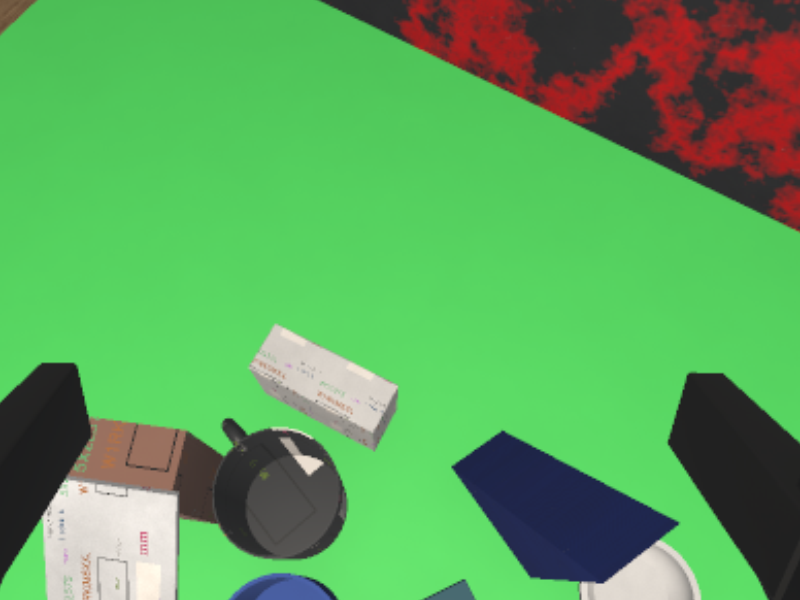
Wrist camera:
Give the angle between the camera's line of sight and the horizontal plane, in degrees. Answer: ~67°.
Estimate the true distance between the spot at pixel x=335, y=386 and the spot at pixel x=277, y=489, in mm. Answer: ~109 millimeters.
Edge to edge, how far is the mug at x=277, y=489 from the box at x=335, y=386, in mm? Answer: ~26 millimeters.
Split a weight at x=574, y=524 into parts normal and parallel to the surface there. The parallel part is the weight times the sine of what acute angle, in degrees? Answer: ~60°.
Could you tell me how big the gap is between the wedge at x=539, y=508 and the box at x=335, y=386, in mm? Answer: ~60 millimeters.
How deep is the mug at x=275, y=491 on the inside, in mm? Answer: ~101 millimeters.
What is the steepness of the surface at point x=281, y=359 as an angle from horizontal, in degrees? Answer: ~0°.
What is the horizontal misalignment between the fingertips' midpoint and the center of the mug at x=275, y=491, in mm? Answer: ~71 millimeters.
